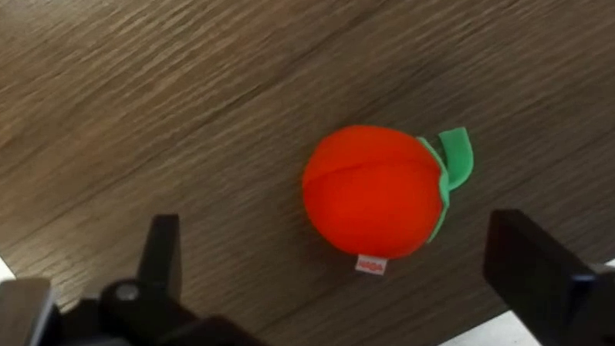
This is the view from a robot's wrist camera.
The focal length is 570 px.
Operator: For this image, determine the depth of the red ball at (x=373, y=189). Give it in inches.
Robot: About 8.5 inches.
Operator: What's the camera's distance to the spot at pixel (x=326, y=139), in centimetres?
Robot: Estimated at 23.3 centimetres.
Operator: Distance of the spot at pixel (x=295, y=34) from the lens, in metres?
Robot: 0.235 metres or so.
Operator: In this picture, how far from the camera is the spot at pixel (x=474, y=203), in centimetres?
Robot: Close to 26.0 centimetres.
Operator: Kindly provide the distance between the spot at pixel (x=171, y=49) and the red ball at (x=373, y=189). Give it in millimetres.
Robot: approx 102 millimetres
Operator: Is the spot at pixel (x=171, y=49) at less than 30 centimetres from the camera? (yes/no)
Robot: yes
